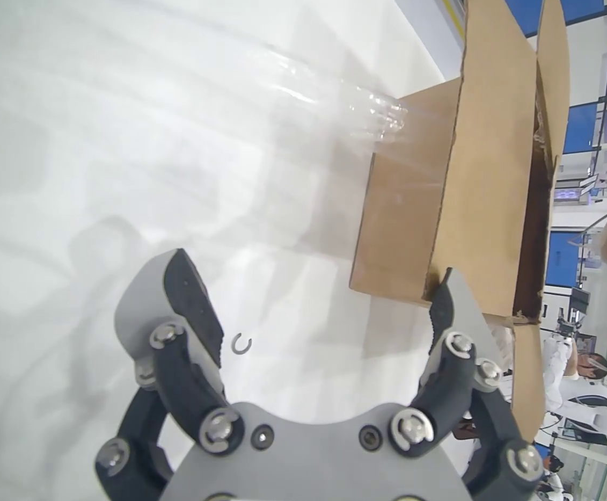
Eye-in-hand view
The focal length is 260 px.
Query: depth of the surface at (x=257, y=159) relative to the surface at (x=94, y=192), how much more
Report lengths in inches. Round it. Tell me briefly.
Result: 3 inches more distance.
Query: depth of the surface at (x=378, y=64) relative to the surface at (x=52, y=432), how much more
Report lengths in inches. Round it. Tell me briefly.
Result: 6 inches more distance.
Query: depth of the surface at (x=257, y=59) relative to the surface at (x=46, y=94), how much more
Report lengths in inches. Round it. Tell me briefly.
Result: 3 inches more distance.
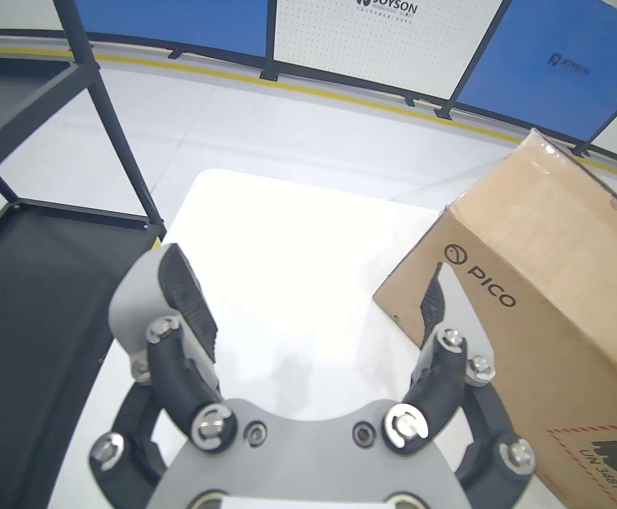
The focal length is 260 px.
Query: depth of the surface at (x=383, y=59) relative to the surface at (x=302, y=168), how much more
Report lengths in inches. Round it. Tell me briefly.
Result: 15 inches more distance.
